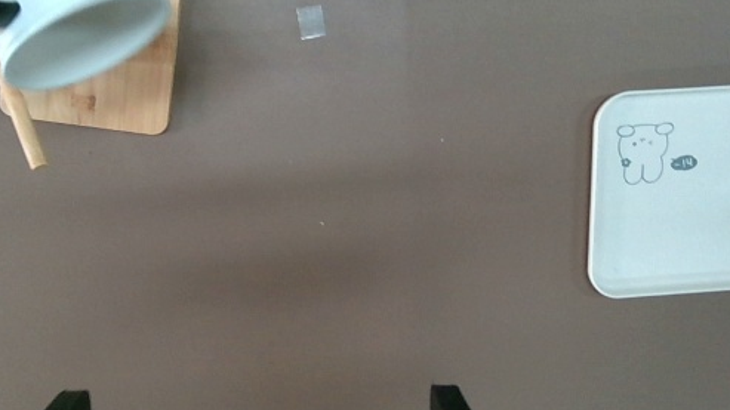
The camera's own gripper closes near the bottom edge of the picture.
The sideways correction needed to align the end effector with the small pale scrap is 2 cm to the right.
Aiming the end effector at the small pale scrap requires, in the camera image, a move up.
